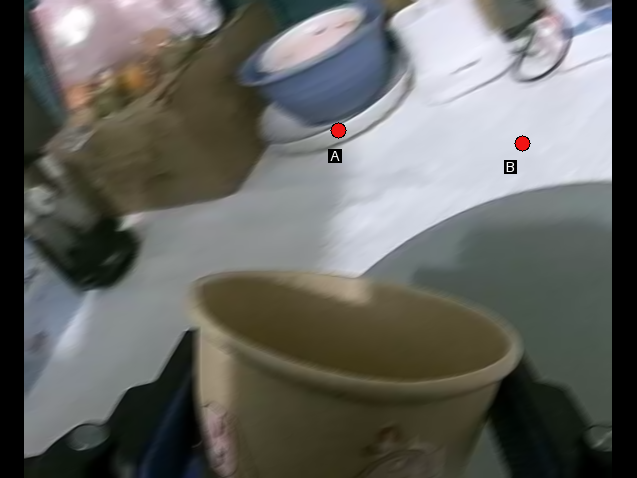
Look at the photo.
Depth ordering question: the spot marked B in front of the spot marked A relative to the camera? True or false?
true
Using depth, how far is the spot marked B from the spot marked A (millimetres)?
approximately 182 millimeters
